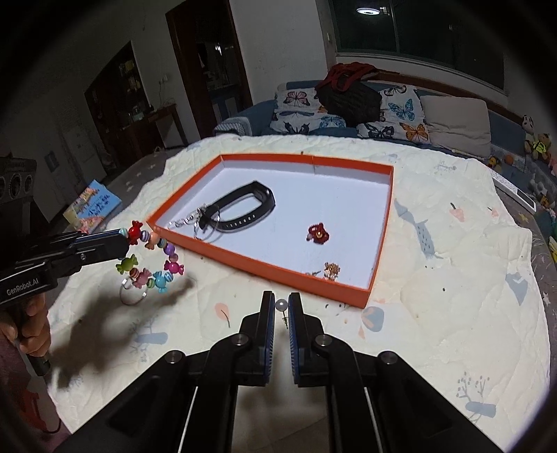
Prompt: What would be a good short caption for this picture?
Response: Gripper holding colourful beads beside an open box

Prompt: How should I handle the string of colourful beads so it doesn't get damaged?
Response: Hold it gently and avoid pulling on it, so the string doesn't snap.

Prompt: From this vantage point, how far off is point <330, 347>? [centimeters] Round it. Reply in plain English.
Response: The image puts point <330, 347> at a depth of 7 centimetres.

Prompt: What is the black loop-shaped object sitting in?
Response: The white box with the orange rim

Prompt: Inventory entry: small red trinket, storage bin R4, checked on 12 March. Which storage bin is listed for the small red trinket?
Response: The small red trinket is listed in storage bin R4.

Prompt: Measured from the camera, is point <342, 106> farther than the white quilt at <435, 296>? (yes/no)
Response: yes

